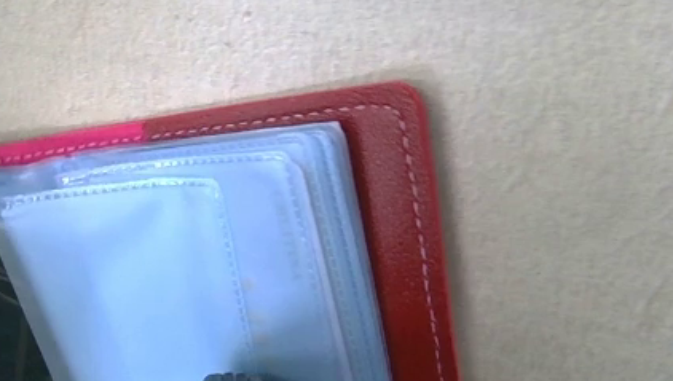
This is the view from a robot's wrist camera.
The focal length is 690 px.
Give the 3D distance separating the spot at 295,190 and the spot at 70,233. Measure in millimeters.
50 millimeters
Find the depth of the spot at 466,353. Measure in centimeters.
13.7 centimeters
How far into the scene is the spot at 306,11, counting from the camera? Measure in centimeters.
12.6 centimeters
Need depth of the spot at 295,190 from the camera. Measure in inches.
5.0 inches
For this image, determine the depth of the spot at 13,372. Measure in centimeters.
14.9 centimeters
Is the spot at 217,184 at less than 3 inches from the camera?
No
